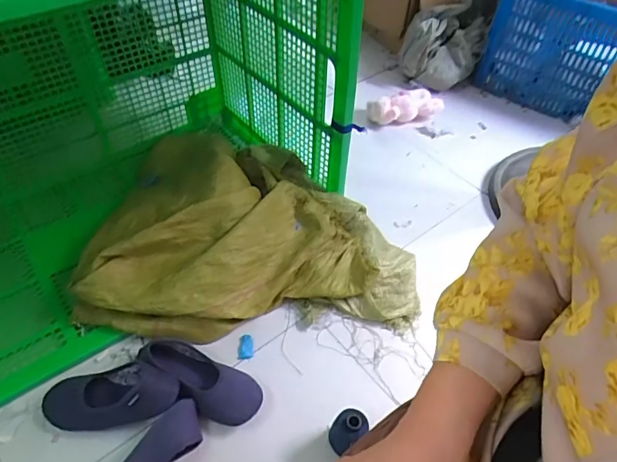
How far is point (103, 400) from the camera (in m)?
0.786
